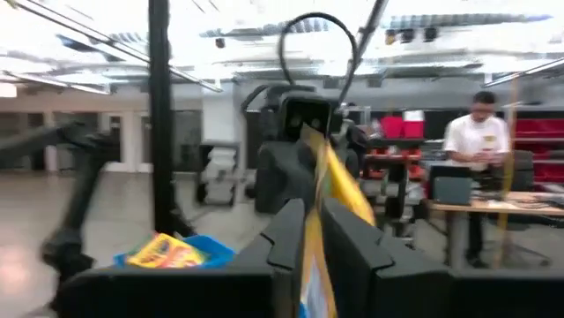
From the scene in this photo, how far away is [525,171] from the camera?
2740mm

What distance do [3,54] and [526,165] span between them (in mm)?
6814

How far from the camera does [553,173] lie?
11.522 ft

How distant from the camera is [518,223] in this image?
264.1 cm

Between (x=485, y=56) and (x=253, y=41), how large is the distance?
3333 mm

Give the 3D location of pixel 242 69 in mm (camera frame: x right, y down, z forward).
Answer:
(-675, -1513, 4707)

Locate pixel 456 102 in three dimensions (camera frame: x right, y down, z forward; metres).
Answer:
(2.733, -0.925, 4.445)

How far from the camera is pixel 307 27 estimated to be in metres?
3.609

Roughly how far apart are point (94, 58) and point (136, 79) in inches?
25.07

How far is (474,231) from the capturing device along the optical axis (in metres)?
2.552

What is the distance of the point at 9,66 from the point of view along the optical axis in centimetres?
441.3

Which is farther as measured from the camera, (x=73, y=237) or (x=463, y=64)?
(x=463, y=64)

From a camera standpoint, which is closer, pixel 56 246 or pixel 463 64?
pixel 56 246

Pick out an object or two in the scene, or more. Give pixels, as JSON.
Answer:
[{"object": "person", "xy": [480, 142]}]

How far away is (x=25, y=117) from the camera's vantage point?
482.6 centimetres

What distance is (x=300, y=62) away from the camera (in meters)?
4.348

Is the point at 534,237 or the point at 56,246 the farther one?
the point at 534,237

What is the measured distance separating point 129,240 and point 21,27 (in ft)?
10.457
